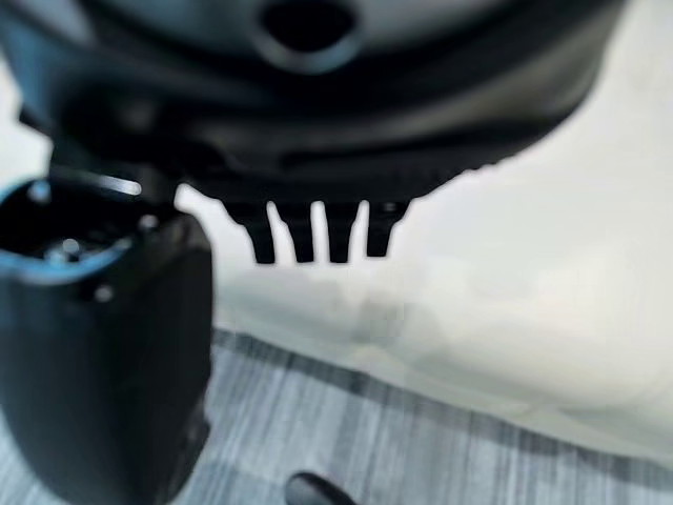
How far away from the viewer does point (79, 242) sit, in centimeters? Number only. 6.5
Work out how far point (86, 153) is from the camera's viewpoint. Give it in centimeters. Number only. 6.1
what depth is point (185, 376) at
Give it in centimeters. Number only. 8.9
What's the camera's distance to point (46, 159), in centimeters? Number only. 6.4
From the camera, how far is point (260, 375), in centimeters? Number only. 59.2
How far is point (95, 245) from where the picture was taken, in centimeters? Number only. 6.6
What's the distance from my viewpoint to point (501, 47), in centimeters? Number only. 5.0
